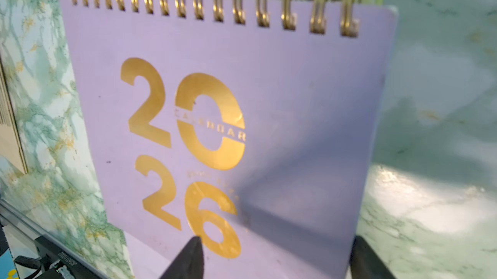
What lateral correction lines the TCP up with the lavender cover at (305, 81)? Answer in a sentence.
Laterally, the lavender cover at (305, 81) lies away from the gripper tips by 1.0 cm right.
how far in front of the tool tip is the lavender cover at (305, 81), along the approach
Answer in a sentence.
Depth-wise, along the approach, the lavender cover at (305, 81) lies in front of the fingers by 0.8 cm.
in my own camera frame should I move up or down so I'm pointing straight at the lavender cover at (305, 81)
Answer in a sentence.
To be aimed dead at the lavender cover at (305, 81), I should move in my camera view up.
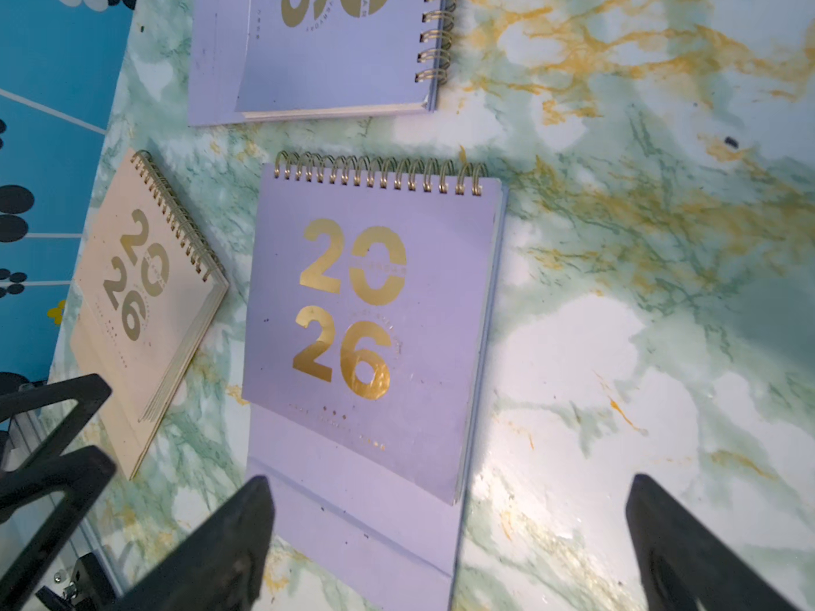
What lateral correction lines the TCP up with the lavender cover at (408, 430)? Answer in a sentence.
Laterally, the lavender cover at (408, 430) lies away from the gripper tips by 1.6 cm left.
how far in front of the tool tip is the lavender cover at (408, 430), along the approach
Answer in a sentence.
Depth-wise, along the approach, the lavender cover at (408, 430) lies in front of the fingers by 7.6 cm.
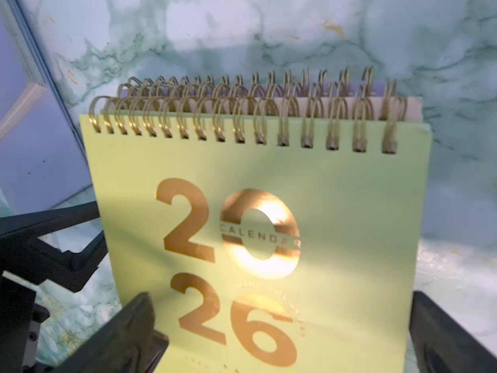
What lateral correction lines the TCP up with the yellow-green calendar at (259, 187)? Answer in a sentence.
Laterally, the yellow-green calendar at (259, 187) lies away from the gripper tips by 0.6 cm left.
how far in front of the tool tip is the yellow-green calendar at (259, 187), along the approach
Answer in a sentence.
Depth-wise, along the approach, the yellow-green calendar at (259, 187) lies in front of the fingers by 2.1 cm.
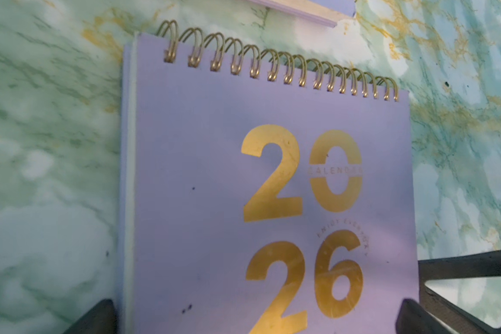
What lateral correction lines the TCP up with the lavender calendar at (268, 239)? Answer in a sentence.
Laterally, the lavender calendar at (268, 239) lies away from the gripper tips by 0.7 cm right.
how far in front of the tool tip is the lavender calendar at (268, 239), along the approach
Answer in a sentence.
Depth-wise, along the approach, the lavender calendar at (268, 239) lies in front of the fingers by 2.9 cm.
